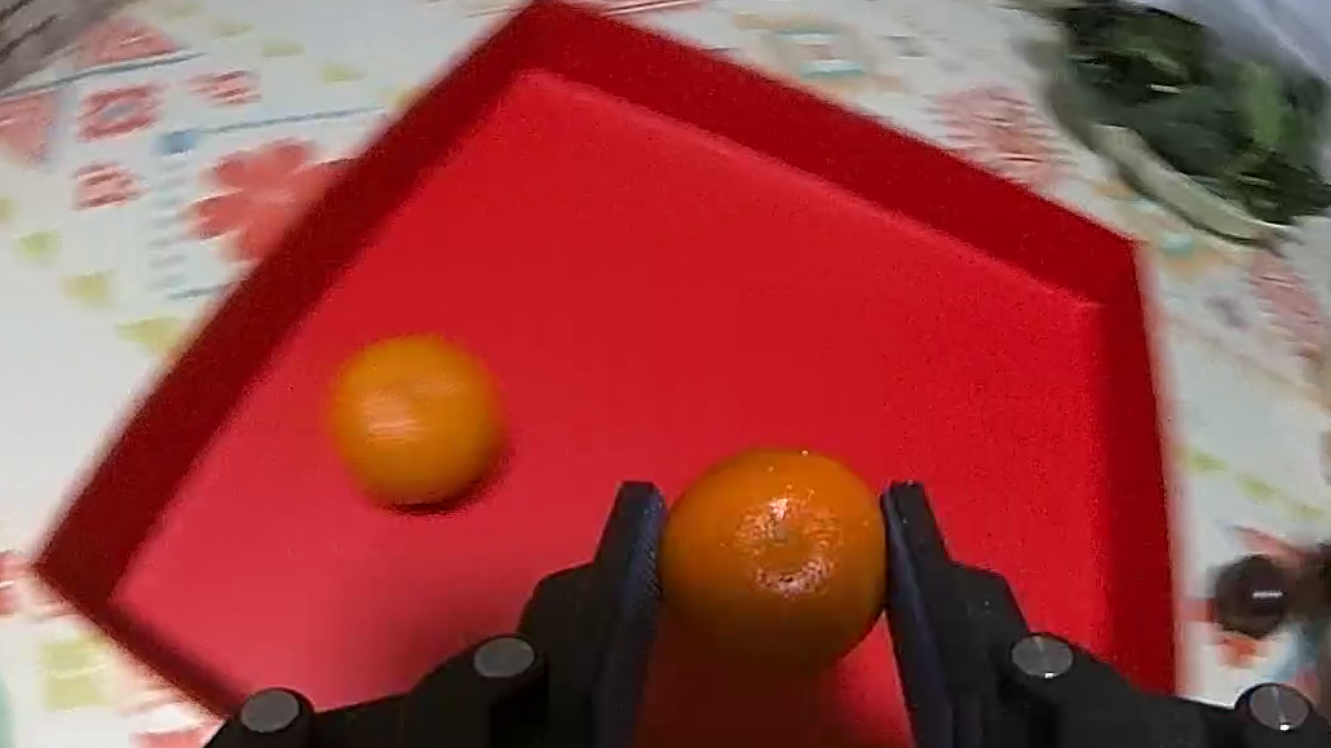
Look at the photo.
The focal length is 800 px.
> To place the red tray at <649, 249> at the orange at <775, 557>, would a person move it down or up in the picture?
down
> If the orange at <775, 557> stays put, does the red tray at <649, 249> need a nudge closer to the camera or farther from the camera to meet it?
closer
> Is the orange at <775, 557> over 60mm across?
no
